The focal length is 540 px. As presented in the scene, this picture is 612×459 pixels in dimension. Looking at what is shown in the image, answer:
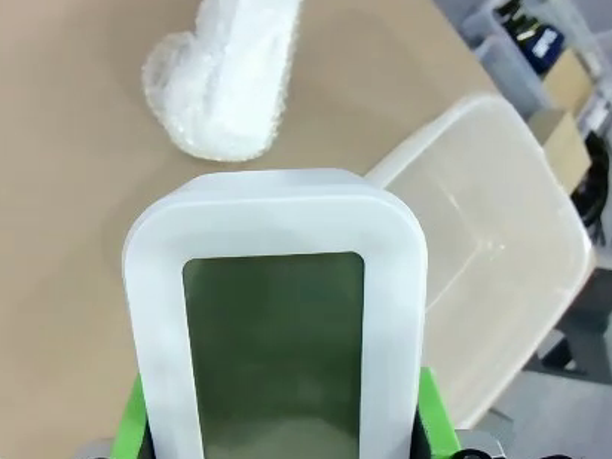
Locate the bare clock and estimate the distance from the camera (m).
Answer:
(277, 364), 0.114 m

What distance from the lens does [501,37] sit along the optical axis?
142.0 centimetres

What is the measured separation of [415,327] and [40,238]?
14.68 inches

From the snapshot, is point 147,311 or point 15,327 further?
point 15,327

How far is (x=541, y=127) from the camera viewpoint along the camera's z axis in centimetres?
146.7

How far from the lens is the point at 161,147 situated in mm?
430

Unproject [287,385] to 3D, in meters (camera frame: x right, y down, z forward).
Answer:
(-0.004, 0.034, 0.116)

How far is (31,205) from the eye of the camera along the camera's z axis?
1.302ft

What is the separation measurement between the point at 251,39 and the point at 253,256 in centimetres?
29.3

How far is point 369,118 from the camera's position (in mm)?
490

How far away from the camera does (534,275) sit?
494 mm

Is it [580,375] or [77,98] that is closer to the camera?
[77,98]

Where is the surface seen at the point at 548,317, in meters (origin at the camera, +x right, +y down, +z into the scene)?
(0.220, 0.078, 0.454)

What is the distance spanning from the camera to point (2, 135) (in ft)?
1.261

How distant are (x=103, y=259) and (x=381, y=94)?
28.8 centimetres

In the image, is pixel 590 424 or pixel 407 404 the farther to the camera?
pixel 590 424

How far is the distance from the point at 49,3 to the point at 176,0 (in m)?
0.108

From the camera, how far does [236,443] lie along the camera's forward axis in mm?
119
